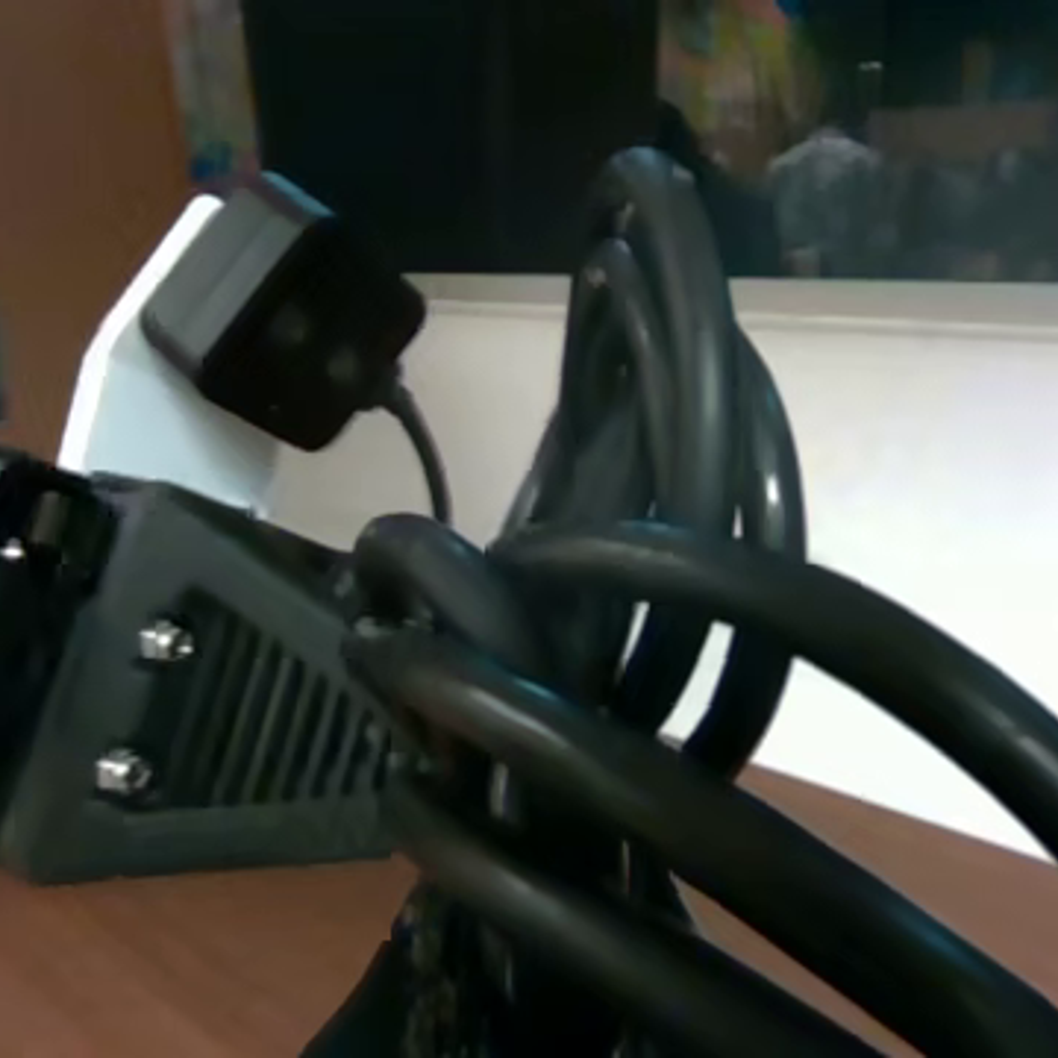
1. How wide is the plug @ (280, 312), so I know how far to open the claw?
Approximately 1.9 in.
